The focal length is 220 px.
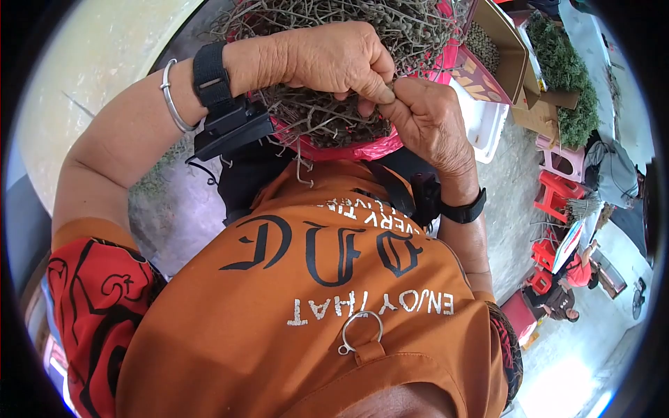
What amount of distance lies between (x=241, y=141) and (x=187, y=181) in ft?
2.919

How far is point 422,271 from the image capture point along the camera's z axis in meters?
0.160

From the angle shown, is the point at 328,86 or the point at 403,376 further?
the point at 328,86

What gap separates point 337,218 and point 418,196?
0.438ft

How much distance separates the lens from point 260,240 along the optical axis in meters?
0.142

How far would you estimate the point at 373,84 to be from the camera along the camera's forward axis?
0.154 metres

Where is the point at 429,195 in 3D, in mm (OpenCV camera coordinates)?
(118, -21, 245)

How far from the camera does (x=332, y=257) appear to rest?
156mm

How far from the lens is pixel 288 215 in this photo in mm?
169

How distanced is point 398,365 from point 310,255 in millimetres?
94

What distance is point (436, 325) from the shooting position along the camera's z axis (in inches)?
4.95

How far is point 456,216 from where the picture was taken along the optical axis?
0.228m

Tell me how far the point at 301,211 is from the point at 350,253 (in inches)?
2.08

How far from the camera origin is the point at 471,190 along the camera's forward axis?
20.2 centimetres

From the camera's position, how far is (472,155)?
0.191 metres

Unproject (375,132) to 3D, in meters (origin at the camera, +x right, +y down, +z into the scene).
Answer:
(0.052, -0.098, 0.249)

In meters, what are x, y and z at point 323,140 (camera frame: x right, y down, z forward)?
(-0.013, -0.094, 0.270)

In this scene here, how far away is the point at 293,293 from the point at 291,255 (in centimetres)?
2.6

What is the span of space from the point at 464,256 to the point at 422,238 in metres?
0.098
